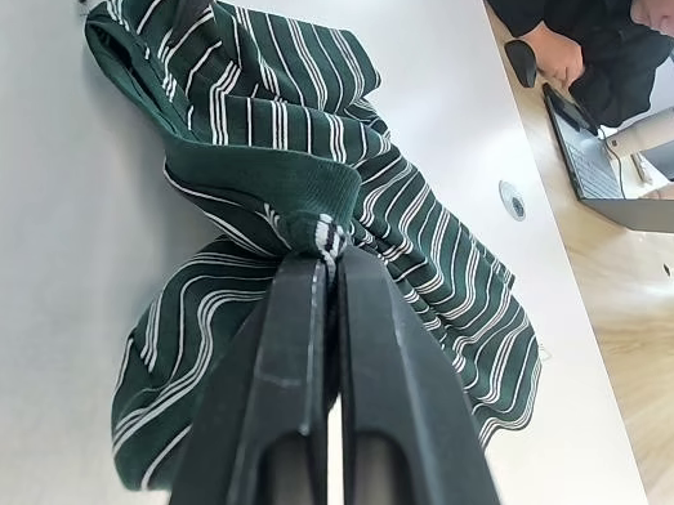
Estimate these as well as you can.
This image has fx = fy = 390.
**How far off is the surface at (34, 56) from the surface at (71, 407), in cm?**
15.9

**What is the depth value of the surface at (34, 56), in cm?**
17.5

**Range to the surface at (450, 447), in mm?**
54

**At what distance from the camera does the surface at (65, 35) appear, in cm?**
18.7

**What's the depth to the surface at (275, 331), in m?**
0.064

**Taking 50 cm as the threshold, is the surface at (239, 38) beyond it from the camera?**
no

